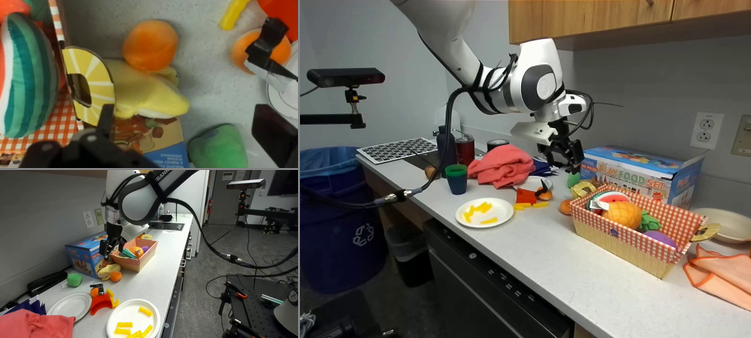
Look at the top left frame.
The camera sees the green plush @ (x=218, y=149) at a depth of 0.357 m.
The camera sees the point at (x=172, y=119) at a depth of 0.322 m.
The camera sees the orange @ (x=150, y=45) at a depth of 0.258 m.
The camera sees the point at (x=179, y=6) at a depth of 0.272 m.
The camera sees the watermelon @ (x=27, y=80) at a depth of 0.196 m.
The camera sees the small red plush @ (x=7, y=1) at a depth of 0.209 m.
